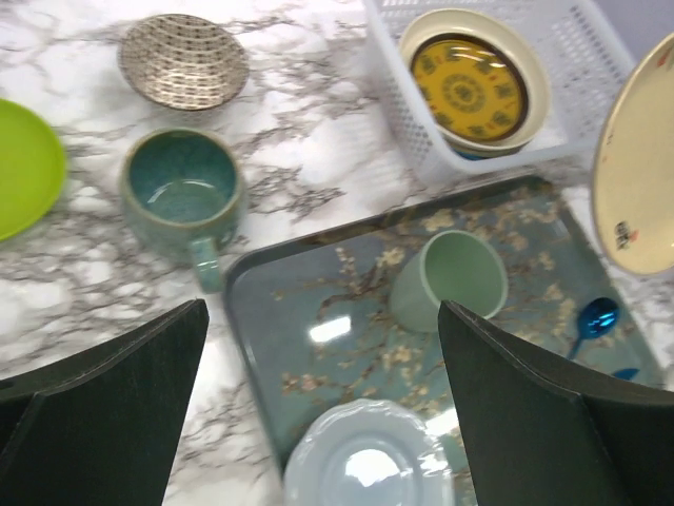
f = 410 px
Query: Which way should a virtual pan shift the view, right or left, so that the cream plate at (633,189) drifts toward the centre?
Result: right
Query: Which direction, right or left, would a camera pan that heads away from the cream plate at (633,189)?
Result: left
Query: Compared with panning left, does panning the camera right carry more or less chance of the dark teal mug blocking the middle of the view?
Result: less
